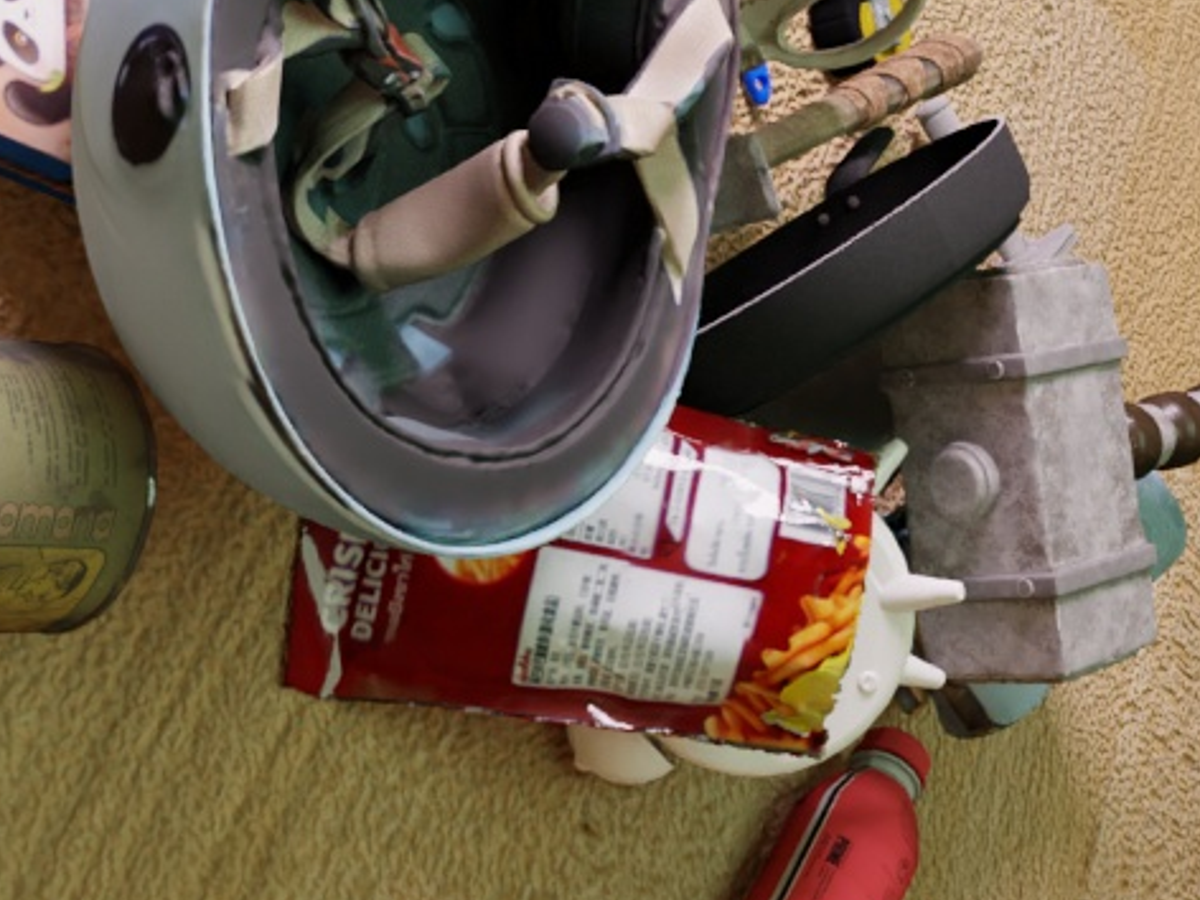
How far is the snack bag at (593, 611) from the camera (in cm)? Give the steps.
Edges: (300, 529), (863, 597)
Physical size ≈ 21.1 cm
Size in the image = sqrt((863 - 300)^2 + (597 - 529)^2) = 567 px
Focal length ≈ 2330 px
Distance = focal length * physical size / size in the image = 2330 * 21.1 / 567 = 86.7 cm
